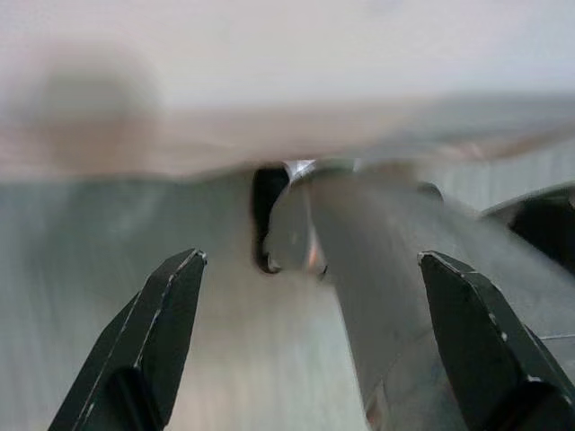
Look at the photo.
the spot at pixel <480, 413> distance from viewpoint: 8 cm.
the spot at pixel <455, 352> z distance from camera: 9 cm.
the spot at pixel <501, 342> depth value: 7 cm.
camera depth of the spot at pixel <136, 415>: 7 cm.
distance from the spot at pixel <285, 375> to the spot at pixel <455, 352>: 65 cm.
